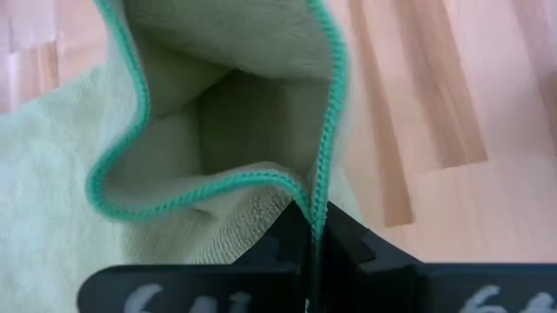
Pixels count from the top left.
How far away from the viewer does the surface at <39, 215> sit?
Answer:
19.6 centimeters.
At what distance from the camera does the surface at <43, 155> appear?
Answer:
20.1 centimeters.
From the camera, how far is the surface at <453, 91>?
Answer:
15.3 centimeters.
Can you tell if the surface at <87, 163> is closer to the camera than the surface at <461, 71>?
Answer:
No.
